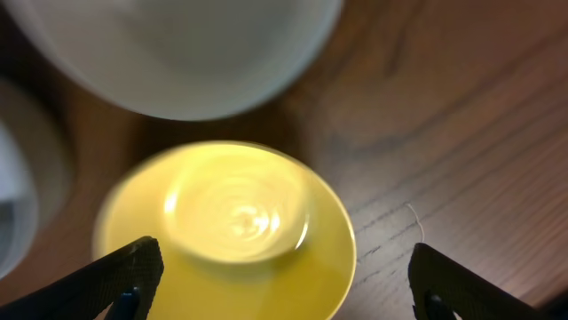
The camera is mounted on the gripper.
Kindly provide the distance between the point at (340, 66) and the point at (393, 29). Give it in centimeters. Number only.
3.2
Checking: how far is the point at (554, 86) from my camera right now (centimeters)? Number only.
15.6
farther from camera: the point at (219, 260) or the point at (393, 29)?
point at (219, 260)
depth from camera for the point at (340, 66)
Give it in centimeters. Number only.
15.1
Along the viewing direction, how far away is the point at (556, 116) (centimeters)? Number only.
16.1
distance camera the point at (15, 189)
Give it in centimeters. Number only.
16.3
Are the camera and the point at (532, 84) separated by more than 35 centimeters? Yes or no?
No.
